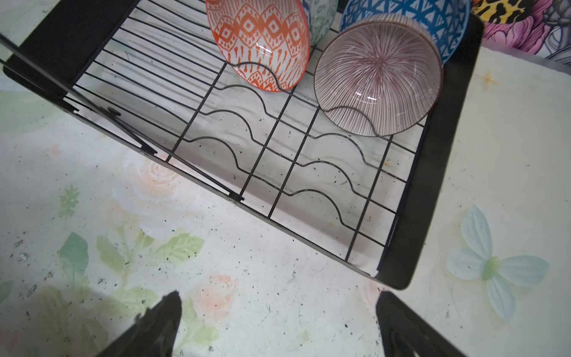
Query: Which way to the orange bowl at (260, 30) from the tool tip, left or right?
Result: Left.
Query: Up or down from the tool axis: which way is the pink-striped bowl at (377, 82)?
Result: Up.
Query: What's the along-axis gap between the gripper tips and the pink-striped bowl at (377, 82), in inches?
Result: 7.6 in.
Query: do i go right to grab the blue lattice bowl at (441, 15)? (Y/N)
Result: Y.
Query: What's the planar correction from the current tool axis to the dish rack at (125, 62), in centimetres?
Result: Left: 19.5 cm, up: 10.8 cm.
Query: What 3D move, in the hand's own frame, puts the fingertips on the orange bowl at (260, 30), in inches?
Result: Left: 0.8 in, up: 5.5 in, forward: 9.3 in.
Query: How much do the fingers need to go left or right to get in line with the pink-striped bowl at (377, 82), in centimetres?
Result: Right: 11.6 cm.
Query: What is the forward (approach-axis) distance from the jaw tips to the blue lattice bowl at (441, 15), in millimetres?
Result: 203 mm.
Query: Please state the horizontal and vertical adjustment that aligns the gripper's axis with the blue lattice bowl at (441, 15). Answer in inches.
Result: Right: 6.8 in, up: 5.7 in.
